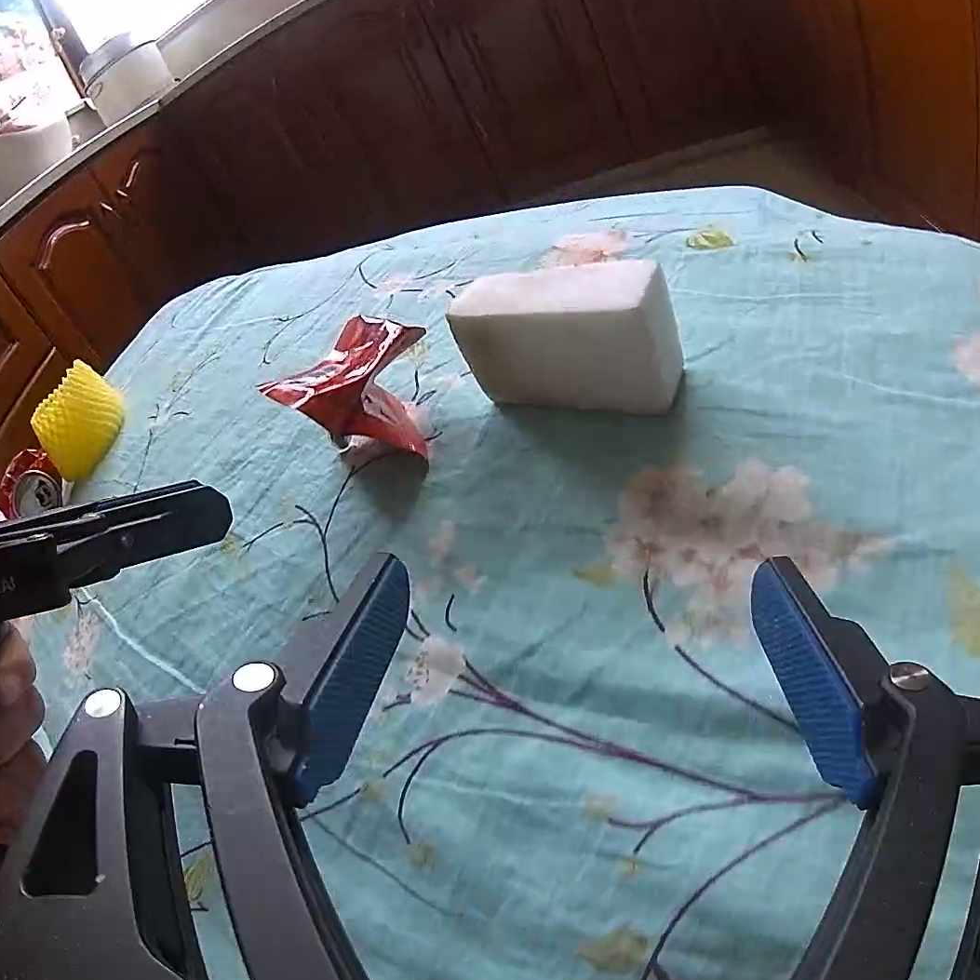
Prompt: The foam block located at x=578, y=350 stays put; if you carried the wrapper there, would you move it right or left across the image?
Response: right

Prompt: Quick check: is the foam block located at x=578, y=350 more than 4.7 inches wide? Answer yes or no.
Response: No

